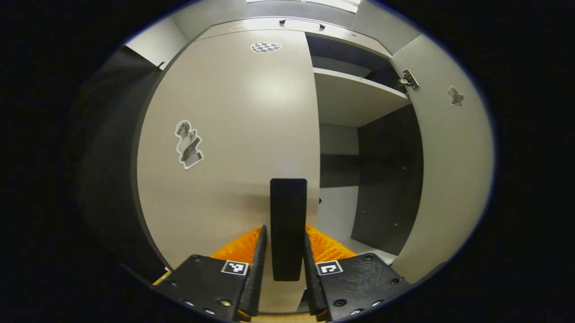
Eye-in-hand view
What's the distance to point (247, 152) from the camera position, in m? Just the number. 0.134
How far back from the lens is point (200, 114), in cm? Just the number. 13.0
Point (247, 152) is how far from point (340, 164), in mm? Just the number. 381
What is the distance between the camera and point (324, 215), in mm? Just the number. 447
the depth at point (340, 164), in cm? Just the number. 44.8
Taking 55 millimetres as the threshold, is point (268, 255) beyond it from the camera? yes
